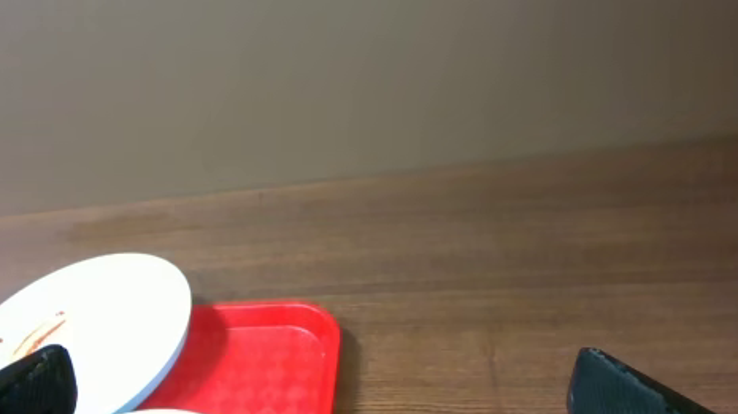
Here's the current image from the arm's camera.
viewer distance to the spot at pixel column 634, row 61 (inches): 22.1
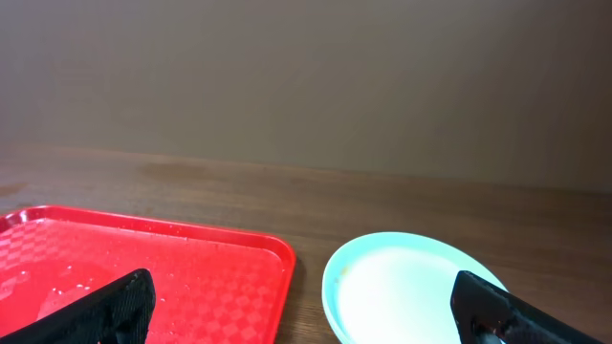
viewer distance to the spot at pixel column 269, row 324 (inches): 11.4
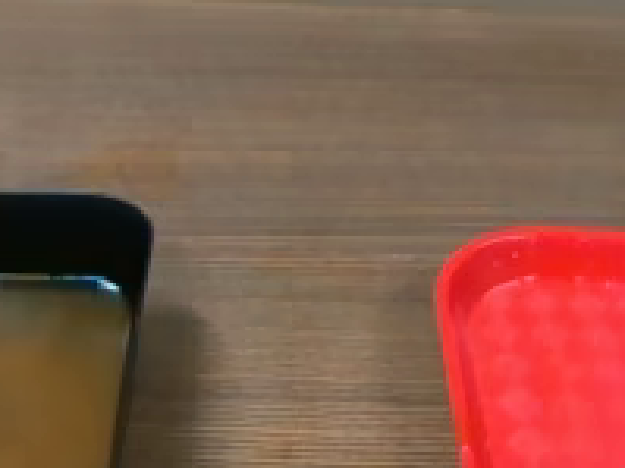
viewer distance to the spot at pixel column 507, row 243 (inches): 15.6
